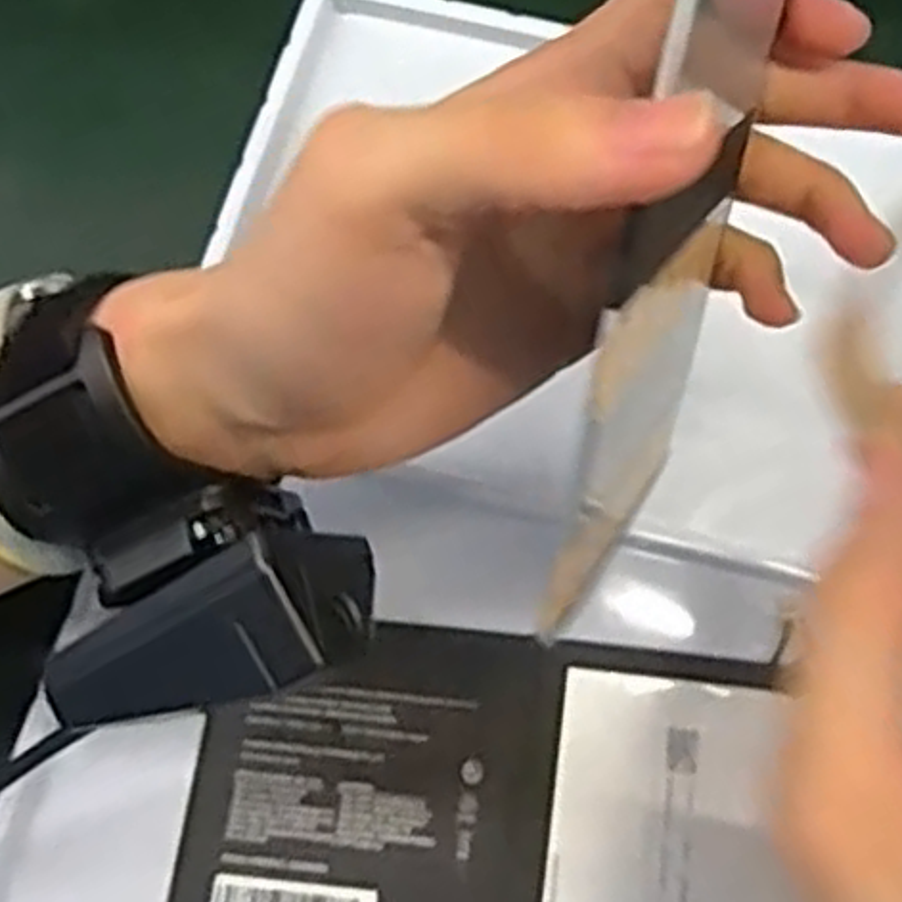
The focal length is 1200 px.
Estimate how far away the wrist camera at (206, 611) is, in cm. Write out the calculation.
Opposite edges: (45, 663), (374, 594)
Actual size ≈ 6.8 cm
Size in pixels = √((374 - 45)² + (663 - 594)²) = 336 px
Distance = focal length × actual size / size in pixels = 1200 × 6.8 / 336 = 24.3 cm
